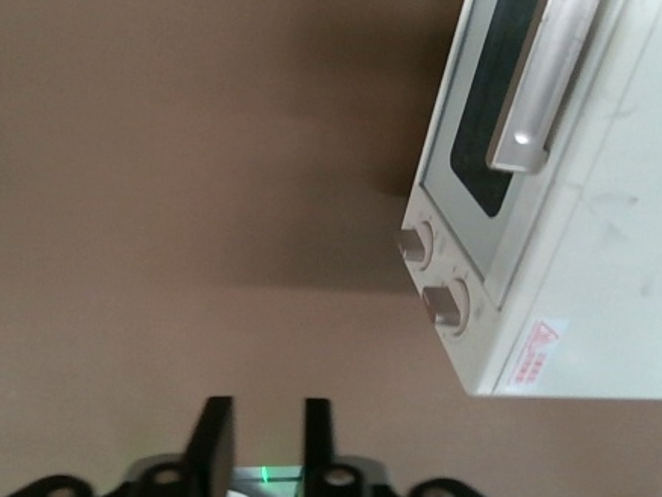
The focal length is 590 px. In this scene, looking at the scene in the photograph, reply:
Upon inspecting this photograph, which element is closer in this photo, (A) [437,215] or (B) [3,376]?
(A) [437,215]

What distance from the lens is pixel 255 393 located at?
0.611 meters

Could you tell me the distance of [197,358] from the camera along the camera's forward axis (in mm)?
571

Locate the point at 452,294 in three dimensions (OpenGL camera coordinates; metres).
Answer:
(0.079, -0.030, -0.387)

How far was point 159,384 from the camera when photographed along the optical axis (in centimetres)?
58.0

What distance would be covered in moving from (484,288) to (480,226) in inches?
1.48

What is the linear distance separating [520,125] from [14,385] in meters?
0.511

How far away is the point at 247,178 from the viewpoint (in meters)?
0.476

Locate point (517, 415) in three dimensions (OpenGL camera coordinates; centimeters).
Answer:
(22.2, -19.9, -71.2)

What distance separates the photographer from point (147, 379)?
1.886 feet

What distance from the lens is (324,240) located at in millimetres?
524

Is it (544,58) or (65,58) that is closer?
(544,58)

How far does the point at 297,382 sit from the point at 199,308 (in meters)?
0.143

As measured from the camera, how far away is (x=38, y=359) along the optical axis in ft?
1.762

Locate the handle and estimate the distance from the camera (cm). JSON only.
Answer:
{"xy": [567, 21], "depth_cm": 25.6}

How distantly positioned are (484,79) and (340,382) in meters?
0.368

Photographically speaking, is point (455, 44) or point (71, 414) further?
point (71, 414)

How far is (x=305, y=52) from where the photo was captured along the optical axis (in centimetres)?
42.8

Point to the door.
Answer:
[490,112]
